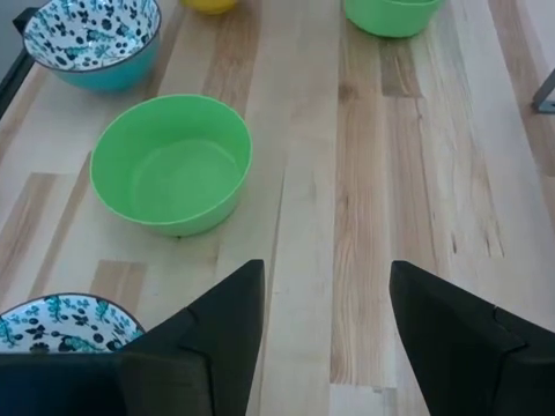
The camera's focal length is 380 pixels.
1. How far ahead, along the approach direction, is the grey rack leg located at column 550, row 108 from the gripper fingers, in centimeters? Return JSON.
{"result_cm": 27.2}
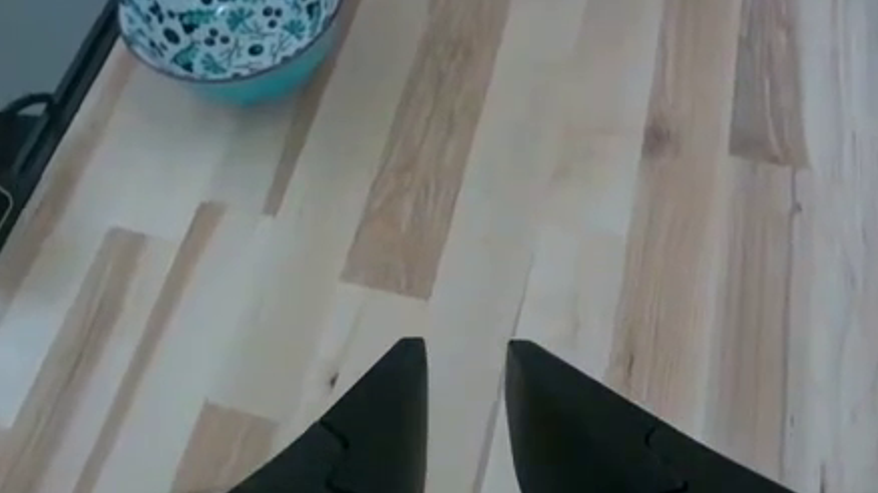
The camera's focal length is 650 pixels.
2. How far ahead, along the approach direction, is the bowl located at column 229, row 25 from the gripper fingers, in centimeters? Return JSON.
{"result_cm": 30.6}
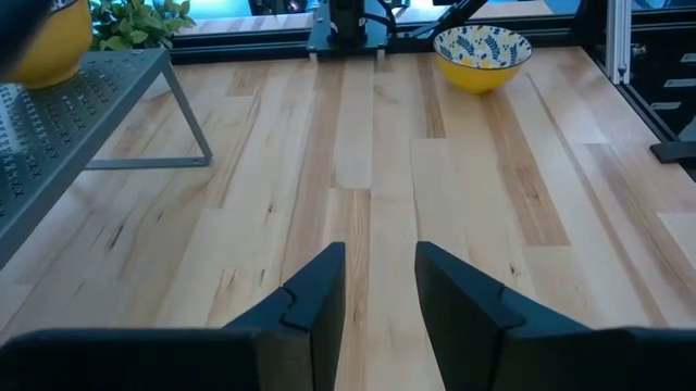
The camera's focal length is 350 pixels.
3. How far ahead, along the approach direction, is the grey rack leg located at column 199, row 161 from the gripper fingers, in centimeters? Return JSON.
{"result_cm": 30.8}
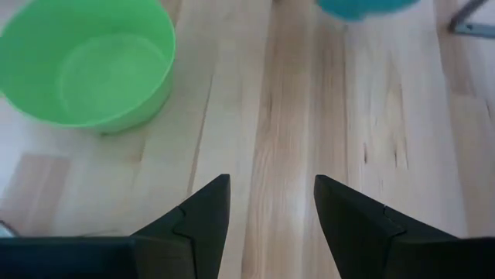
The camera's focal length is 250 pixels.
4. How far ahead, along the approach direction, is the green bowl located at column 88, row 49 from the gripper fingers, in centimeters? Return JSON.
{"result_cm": 13.6}
